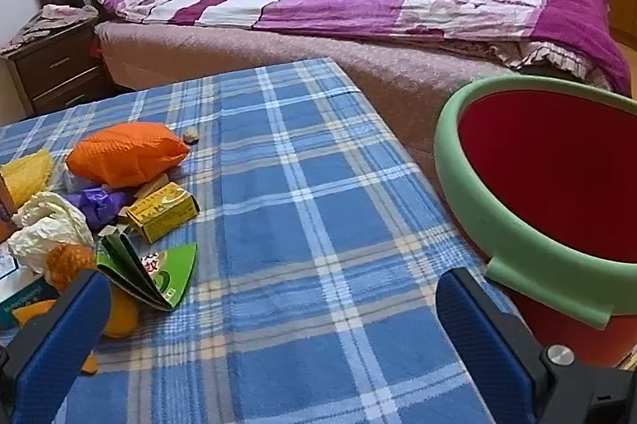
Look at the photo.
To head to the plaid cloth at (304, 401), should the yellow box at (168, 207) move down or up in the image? down
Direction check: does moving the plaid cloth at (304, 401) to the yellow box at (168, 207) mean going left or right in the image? left
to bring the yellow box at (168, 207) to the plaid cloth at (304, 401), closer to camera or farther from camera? closer
